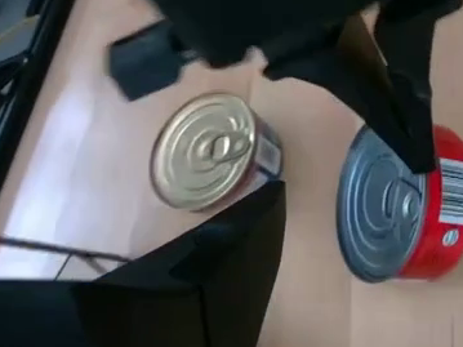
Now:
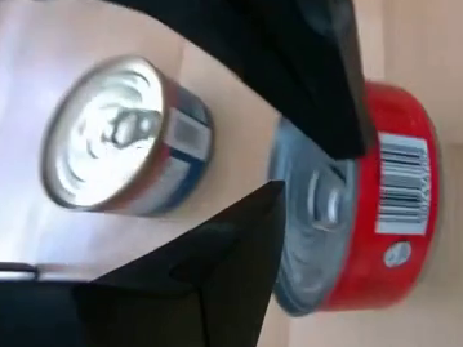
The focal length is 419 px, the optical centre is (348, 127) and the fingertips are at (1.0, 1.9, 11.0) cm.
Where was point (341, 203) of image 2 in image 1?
[411, 203]
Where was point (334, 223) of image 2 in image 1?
[406, 217]
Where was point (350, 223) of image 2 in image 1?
[420, 216]
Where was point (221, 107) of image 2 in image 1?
[286, 133]
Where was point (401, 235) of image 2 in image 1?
[453, 224]
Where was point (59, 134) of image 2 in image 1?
[164, 151]
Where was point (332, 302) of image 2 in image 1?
[403, 272]
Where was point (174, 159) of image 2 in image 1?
[258, 173]
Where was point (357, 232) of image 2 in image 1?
[426, 222]
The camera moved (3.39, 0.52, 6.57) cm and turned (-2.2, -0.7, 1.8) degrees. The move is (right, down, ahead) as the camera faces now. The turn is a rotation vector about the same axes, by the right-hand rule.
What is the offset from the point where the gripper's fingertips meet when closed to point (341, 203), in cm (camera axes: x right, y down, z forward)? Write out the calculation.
Same point in image 1: (411, 203)
Lens distortion: small
With the camera's turn undone = (411, 203) rotated by (2.2, 0.7, -1.8) degrees = (418, 185)
Parallax in x = 418 - 341 = 77 px
Pixels from centre = 418 - 348 = 70 px
Depth = (focal length × move right - pixels from centre × move ahead) / parallax = (419 × 3.39 - 70 × 6.57) / 77 = (1420.41 - 459.9) / 77 = 960.51 / 77 = 12.5 cm
Right of the camera = (x - centre x) × depth / focal length = (341 - 348) × 12.5 / 419 = -0.2 cm
Down from the camera = (y - centre y) × depth / focal length = (203 - 127) × 12.5 / 419 = 2.3 cm
Offset = (right, down, depth) - fingertips = (-0.2, 2.3, 12.5) - (1.0, 1.9, 11.0) = (-1.2, 0.4, 1.5) cm
Between the fingers? maybe
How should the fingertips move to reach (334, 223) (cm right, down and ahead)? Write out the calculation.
Same point in image 1: (406, 217)
Lens distortion: small
With the camera's turn undone = (406, 217) rotated by (2.2, 0.7, -1.8) degrees = (413, 199)
Parallax in x = 413 - 334 = 79 px
Pixels from centre = 413 - 348 = 65 px
Depth = (focal length × move right - pixels from centre × move ahead) / parallax = (419 × 3.39 - 65 × 6.57) / 79 = (1420.41 - 427.05) / 79 = 993.36 / 79 = 12.6 cm
Right of the camera = (x - centre x) × depth / focal length = (334 - 348) × 12.6 / 419 = -0.4 cm
Down from the camera = (y - centre y) × depth / focal length = (223 - 127) × 12.6 / 419 = 2.9 cm
Offset = (right, down, depth) - fingertips = (-0.4, 2.9, 12.6) - (1.0, 1.9, 11.0) = (-1.4, 1.0, 1.6) cm
Between the fingers? maybe
